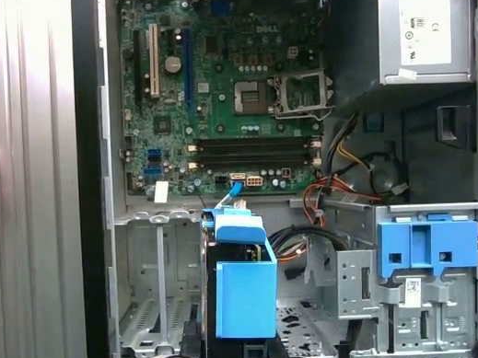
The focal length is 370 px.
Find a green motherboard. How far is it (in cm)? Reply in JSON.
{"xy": [227, 91], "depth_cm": 44.8}
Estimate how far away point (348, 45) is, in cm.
37.3
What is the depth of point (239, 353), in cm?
12.2
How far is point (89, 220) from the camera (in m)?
0.300
